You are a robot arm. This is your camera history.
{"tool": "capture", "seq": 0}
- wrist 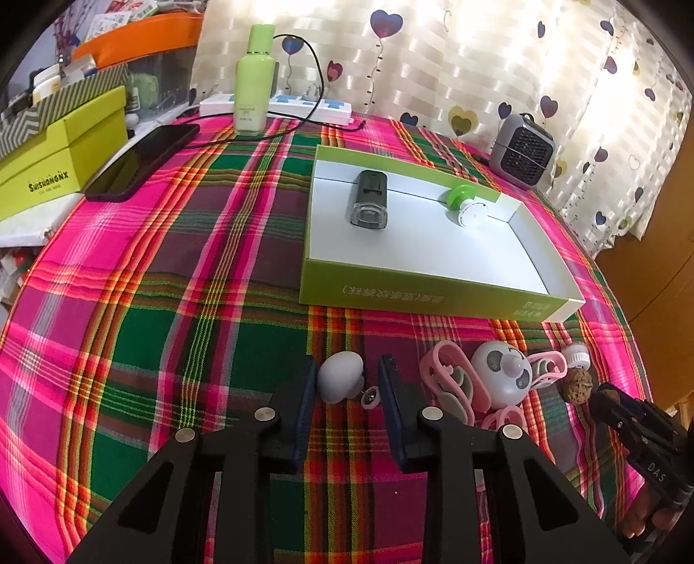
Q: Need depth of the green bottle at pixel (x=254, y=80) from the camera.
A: 8.8 inches
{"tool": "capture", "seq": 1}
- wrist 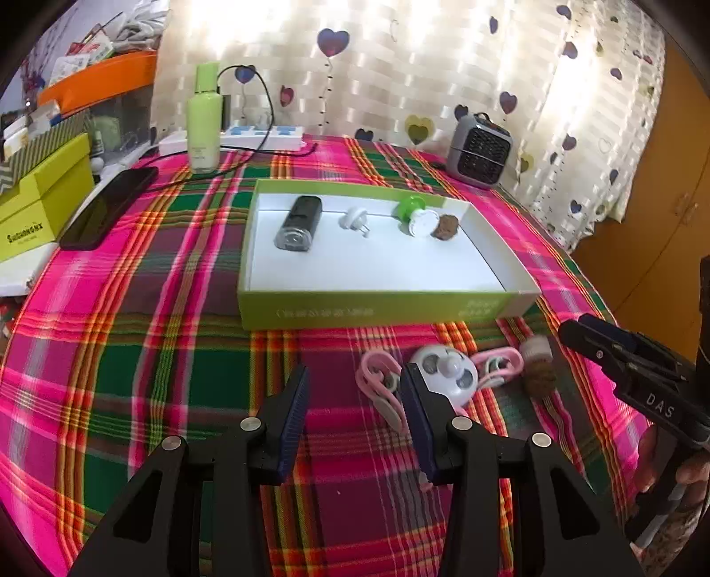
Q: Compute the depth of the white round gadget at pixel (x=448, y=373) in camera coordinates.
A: 5.8 inches
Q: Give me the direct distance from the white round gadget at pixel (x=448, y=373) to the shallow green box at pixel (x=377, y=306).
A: 2.3 inches
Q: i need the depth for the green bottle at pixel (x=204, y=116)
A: 9.3 inches
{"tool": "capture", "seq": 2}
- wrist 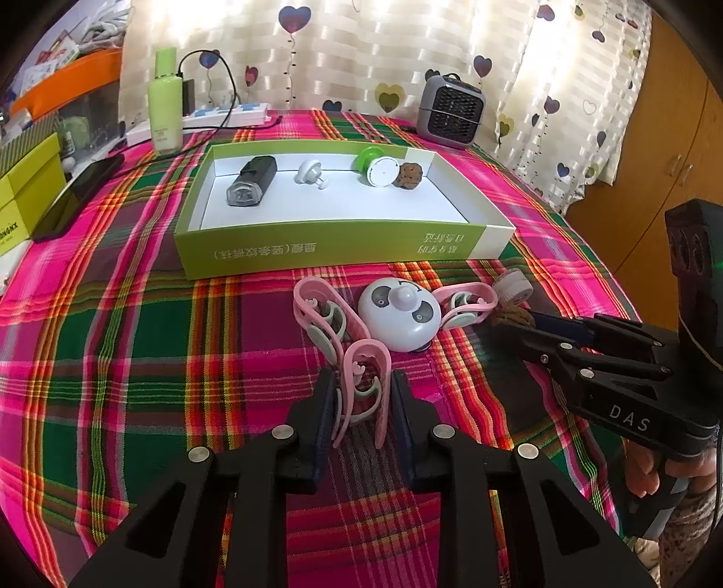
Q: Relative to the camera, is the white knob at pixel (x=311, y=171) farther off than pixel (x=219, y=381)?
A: yes
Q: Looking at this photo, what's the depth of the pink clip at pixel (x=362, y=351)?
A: 4.8 inches
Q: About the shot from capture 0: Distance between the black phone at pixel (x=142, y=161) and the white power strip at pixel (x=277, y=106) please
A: 8.9 inches
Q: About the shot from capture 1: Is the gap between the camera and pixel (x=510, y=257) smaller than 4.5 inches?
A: no
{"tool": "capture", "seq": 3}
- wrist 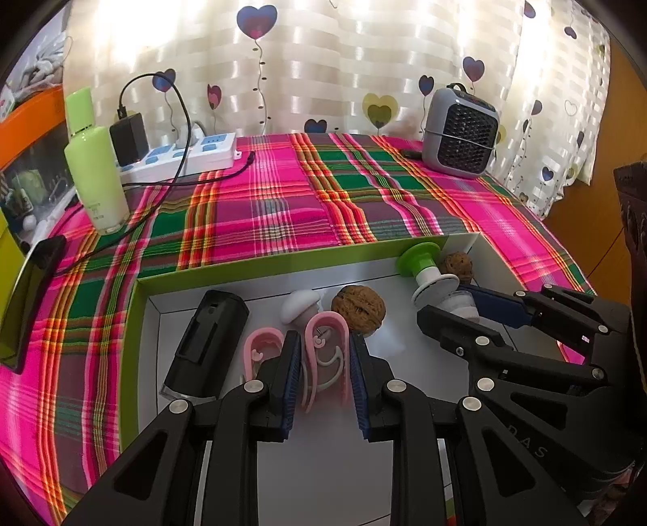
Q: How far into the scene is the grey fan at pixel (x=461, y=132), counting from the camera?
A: 10.3 inches
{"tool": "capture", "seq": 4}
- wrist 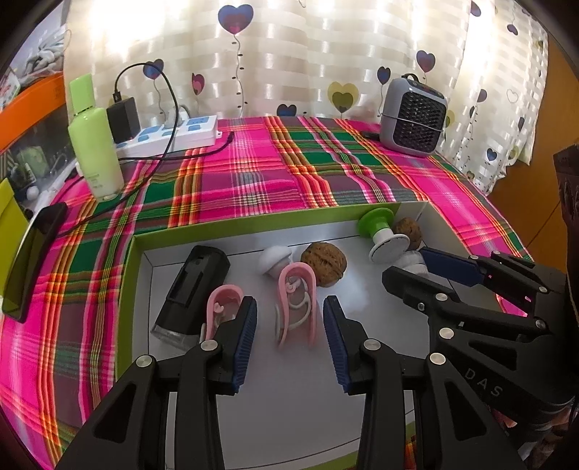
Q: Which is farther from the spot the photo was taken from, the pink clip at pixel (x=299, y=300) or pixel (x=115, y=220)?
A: pixel (x=115, y=220)
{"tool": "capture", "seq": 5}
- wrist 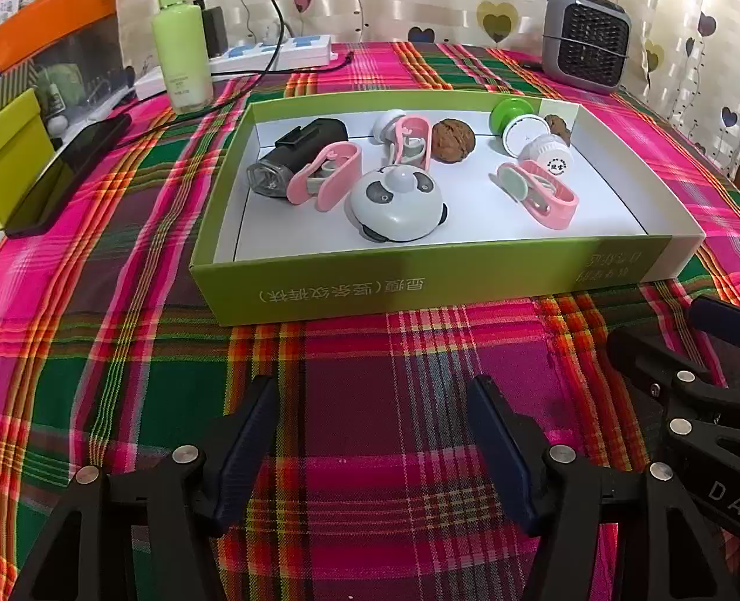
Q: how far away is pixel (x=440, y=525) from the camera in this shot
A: 3.8 inches
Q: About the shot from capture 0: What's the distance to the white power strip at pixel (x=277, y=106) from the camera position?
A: 12.8 inches
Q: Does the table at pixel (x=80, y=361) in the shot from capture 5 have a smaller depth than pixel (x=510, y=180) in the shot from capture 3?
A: yes
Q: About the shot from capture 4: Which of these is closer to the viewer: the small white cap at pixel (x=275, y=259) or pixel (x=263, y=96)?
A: the small white cap at pixel (x=275, y=259)
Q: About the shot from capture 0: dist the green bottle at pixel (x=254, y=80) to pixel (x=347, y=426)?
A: 13.6 inches
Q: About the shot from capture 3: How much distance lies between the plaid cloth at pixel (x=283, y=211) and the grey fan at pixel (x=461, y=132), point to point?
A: 10.6 inches
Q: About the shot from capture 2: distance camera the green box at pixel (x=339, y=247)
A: 6.4 inches
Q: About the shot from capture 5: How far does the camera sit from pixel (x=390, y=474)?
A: 4.2 inches
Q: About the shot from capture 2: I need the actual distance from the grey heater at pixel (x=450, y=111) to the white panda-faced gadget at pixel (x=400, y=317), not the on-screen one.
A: 17.1 inches
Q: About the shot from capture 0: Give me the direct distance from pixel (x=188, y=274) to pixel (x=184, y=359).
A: 2.2 inches
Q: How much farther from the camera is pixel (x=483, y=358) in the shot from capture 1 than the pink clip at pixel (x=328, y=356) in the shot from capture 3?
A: 2.2 inches
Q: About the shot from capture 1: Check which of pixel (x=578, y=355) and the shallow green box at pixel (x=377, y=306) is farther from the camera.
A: pixel (x=578, y=355)
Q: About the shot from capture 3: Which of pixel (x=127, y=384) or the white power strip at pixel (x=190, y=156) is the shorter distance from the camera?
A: pixel (x=127, y=384)
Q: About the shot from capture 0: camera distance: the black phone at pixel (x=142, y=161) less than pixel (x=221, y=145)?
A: yes
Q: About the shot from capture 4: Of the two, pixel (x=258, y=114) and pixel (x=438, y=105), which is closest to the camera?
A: pixel (x=438, y=105)
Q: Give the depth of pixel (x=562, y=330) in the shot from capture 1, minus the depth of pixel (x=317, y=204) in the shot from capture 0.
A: -2.4 inches
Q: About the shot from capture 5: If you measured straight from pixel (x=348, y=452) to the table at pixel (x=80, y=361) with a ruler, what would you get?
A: 5.2 inches
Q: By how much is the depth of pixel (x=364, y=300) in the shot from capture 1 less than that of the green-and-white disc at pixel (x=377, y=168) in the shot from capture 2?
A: 3.0 inches
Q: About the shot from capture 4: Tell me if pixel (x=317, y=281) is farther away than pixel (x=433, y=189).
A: no
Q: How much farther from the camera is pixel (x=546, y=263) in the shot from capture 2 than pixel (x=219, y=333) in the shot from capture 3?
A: 5.0 inches
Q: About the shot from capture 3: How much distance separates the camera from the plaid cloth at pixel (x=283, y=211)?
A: 8.3 inches
